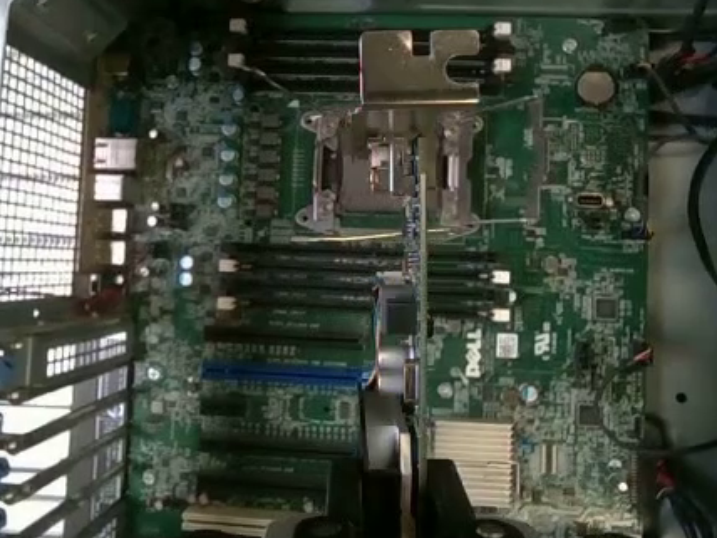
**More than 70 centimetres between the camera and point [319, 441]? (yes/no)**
No.

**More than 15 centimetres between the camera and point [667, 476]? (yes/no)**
Yes.

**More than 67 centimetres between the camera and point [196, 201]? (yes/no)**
No.

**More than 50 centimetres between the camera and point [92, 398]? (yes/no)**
No.

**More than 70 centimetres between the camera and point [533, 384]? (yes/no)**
No.

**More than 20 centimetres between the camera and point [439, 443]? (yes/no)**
Yes.

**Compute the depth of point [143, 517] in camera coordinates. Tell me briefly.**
Point [143, 517] has a depth from the camera of 37.8 centimetres.

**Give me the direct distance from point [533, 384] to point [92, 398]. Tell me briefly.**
The distance of point [533, 384] from point [92, 398] is about 23.2 centimetres.

